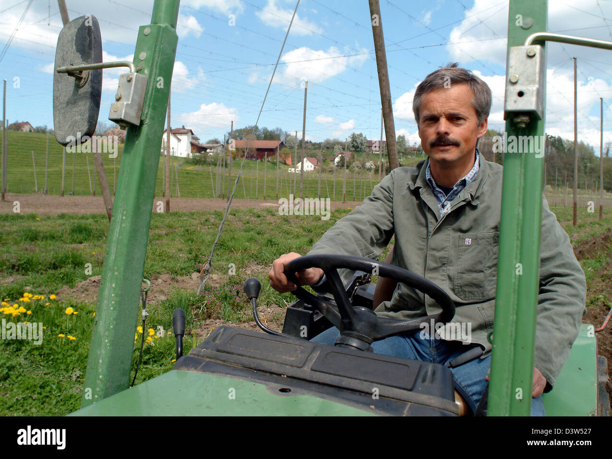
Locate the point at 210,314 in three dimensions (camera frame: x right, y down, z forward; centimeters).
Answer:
(-87, 78, 447)

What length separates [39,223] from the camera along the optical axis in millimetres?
9342

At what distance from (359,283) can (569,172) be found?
37.0 metres

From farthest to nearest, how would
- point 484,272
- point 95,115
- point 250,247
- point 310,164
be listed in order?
point 310,164, point 250,247, point 484,272, point 95,115

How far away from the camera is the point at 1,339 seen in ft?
11.2

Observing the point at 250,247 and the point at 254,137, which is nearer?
the point at 254,137

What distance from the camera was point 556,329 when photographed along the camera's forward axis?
1518mm

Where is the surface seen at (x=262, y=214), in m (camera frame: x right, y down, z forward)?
(-1.14, -0.39, 12.74)

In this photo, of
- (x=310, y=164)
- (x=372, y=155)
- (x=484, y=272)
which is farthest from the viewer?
(x=310, y=164)

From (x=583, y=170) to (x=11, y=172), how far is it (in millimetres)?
35275

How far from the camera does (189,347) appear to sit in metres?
3.67

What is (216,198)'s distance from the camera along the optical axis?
22595 mm

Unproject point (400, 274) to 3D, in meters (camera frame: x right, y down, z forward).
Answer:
(0.30, 0.14, 1.54)

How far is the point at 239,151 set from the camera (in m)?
37.4

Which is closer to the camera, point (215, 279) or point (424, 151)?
point (424, 151)

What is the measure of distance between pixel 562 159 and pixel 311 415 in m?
28.6

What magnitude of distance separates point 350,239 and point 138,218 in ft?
3.25

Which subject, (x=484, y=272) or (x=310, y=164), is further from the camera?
(x=310, y=164)

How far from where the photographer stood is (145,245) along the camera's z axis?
1.32m

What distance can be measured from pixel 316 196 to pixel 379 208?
82.3 feet

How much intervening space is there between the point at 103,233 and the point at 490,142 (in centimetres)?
723

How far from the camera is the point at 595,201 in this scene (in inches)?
1250
